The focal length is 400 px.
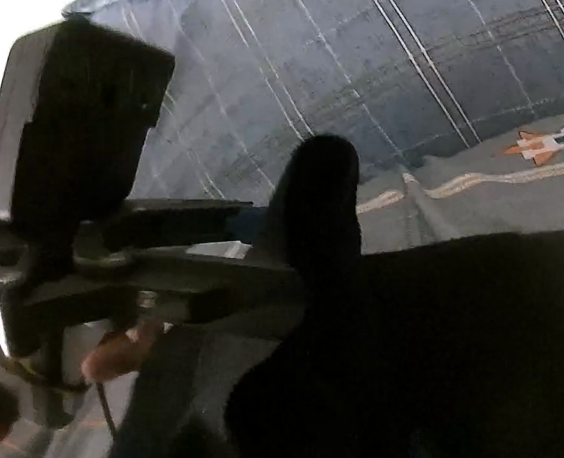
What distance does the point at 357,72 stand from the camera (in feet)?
1.289

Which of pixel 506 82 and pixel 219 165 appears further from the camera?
pixel 219 165

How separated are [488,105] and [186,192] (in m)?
0.405

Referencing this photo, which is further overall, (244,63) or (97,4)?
(97,4)

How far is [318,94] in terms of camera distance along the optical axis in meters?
0.422

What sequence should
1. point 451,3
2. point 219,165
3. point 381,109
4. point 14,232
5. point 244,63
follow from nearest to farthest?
point 14,232, point 451,3, point 381,109, point 244,63, point 219,165

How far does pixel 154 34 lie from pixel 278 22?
0.196m

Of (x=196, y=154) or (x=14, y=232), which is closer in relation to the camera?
(x=14, y=232)

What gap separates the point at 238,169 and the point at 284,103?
107 mm

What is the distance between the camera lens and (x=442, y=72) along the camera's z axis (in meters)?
0.353

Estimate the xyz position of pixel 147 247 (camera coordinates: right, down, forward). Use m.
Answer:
(-0.061, 0.007, 0.173)

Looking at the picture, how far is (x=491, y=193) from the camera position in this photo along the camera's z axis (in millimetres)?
250

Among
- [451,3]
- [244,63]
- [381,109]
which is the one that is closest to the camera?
[451,3]

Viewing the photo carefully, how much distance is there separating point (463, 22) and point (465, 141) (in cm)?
12.8

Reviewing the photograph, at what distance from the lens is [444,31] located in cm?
33.5

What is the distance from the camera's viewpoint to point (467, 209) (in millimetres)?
248

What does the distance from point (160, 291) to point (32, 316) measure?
0.035 m

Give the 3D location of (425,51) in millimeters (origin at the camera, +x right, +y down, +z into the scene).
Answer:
(140, -185, 352)

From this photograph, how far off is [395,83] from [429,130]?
6.0 centimetres

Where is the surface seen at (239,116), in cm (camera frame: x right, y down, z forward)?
(-5.1, -14.1, 47.8)

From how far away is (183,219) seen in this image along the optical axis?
0.601ft

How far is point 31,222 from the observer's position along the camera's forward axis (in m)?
0.125

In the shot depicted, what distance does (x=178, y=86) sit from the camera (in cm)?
50.9
